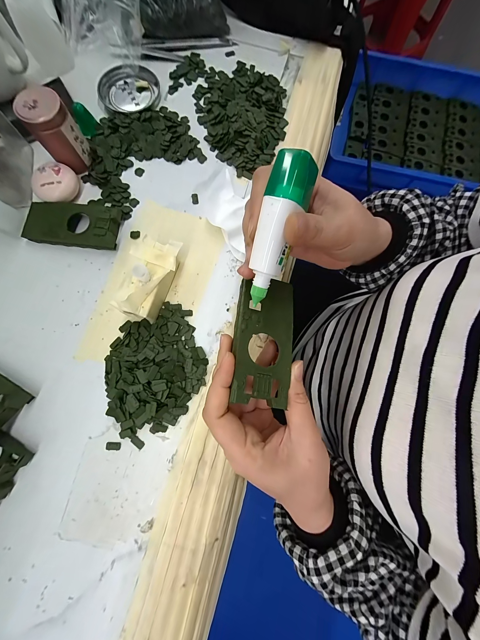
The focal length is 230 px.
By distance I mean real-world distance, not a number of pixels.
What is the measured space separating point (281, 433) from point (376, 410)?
0.276ft

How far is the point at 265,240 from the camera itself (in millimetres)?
153

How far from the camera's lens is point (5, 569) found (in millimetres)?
210

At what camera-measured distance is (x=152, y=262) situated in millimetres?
235

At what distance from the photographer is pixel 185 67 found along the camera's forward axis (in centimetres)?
32.3

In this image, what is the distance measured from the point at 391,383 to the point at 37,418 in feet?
1.110

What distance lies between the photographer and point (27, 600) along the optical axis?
0.207 metres

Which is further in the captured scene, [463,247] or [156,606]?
[463,247]

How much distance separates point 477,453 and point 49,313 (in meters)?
0.379

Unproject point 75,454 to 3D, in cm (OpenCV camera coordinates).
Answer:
(-16.6, 13.6, 23.2)

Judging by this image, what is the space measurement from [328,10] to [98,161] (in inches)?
14.87

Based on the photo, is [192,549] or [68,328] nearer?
[192,549]

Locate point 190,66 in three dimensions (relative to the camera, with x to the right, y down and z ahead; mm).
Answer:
(-69, -357, 323)

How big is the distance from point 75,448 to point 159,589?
149 mm

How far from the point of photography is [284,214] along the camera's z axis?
14.3 centimetres

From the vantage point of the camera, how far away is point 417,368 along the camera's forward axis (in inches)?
6.84

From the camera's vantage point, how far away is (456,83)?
63.7 centimetres

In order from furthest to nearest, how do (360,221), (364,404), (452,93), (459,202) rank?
(452,93) > (459,202) > (364,404) > (360,221)

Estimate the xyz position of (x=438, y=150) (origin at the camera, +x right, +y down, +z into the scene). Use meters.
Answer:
(0.539, -0.460, 0.622)

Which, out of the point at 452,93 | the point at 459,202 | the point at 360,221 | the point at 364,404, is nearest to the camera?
the point at 360,221

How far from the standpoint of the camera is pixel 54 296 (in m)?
0.258

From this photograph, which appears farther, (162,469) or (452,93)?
(452,93)
